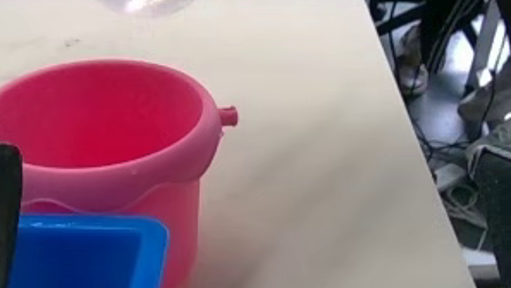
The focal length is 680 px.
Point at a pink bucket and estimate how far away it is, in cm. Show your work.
Position in the image: (114, 137)
Endpoints: (9, 83), (199, 202)
Span in the image = √((199 - 9)² + (202 - 83)²) = 224 px
Physical span ≈ 11.0 cm
Depth = focal length × physical span / span in the image = 680 × 11.0 / 224 = 33.4 cm
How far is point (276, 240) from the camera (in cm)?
36.8
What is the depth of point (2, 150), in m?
0.09
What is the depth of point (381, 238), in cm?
36.7
